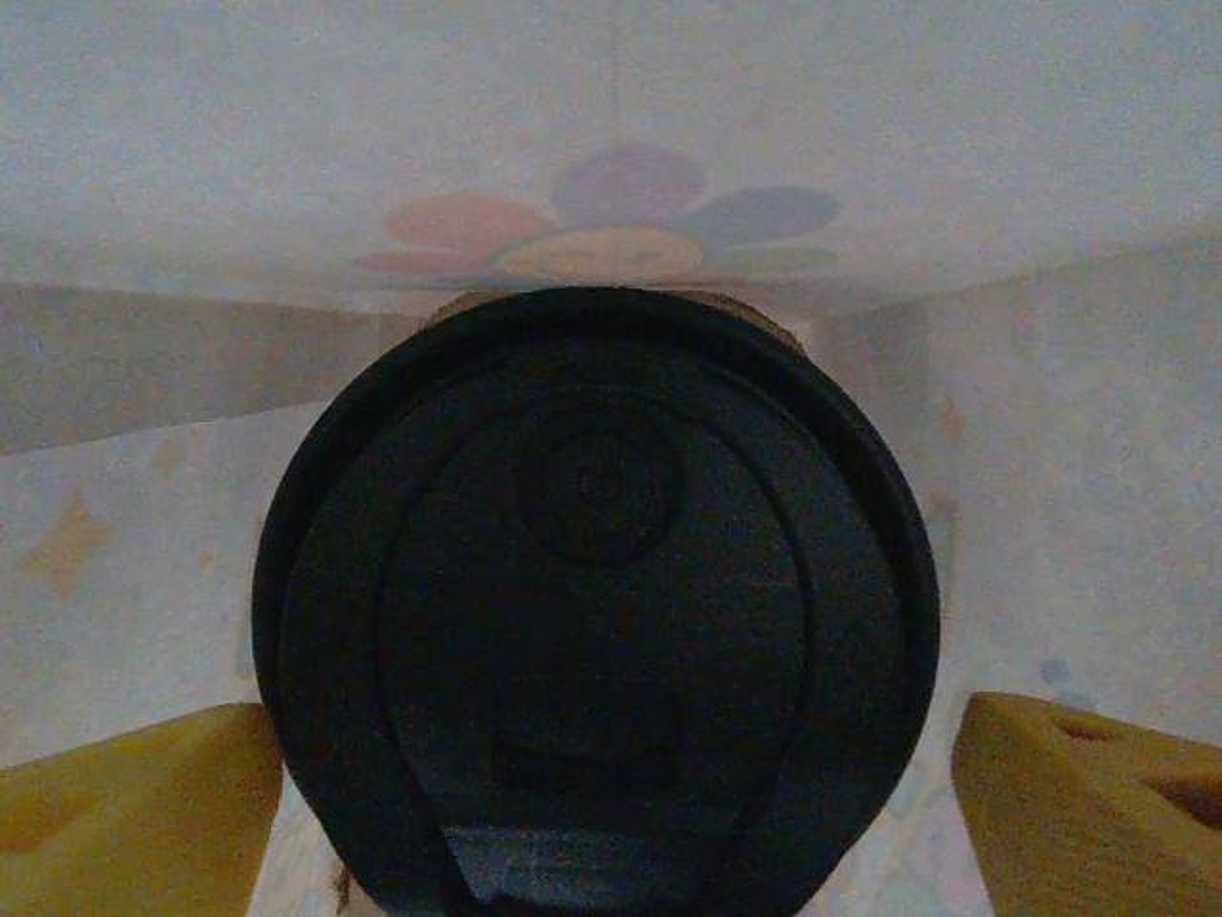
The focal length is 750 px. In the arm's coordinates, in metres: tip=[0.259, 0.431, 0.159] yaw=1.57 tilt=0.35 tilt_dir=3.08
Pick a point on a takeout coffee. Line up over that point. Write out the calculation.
Takeout coffee: pixel (596, 612)
Spot straight below the gripper: (613, 737)
Error right in the picture ≈ -0.002 m
Error up in the picture ≈ 0.016 m
Picture right, in the arm's axes = (cos(yaw), sin(yaw)) = (cos(1.57), sin(1.57)) = (0.001, 1.000)
Picture up, in the arm's axes = (-sin(yaw), cos(yaw)) = (-1.000, 0.001)
Move = error right × picture right + error up × picture up = -0.002 × (0.001, 1.000) + 0.016 × (-1.000, 0.001) = (-0.016, -0.002) m
New position = tip + move = (0.259, 0.431) + (-0.016, -0.002) = (0.243, 0.429) m
Distance to move = √((-0.016)² + (-0.002)²) = 0.016 m
Lined up before the move (within 0.02 m)? 0.016 < 0.02, so yes
